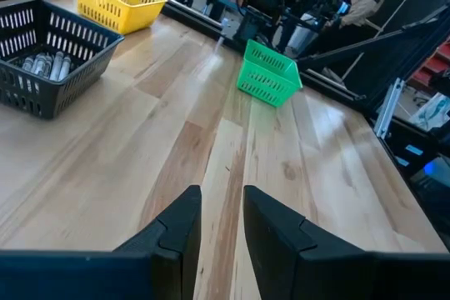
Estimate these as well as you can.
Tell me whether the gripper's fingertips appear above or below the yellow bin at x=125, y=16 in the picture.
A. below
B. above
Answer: A. below
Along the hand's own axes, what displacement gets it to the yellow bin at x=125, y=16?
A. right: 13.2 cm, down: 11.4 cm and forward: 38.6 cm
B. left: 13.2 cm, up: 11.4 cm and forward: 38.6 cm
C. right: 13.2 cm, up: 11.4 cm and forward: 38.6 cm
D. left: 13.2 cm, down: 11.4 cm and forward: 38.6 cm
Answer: B. left: 13.2 cm, up: 11.4 cm and forward: 38.6 cm
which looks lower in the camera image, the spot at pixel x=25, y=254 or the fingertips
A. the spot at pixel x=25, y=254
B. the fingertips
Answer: A. the spot at pixel x=25, y=254
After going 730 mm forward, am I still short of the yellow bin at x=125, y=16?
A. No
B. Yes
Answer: A. No
